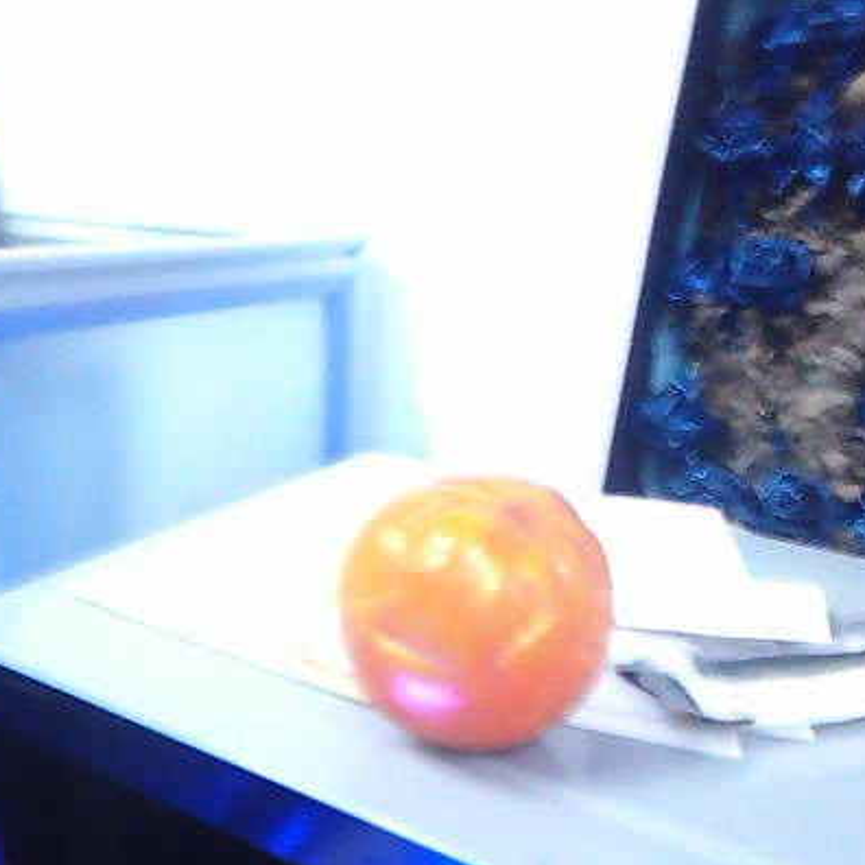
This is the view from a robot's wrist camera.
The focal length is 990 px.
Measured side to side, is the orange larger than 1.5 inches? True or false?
True.

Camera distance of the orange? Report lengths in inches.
About 9.7 inches.

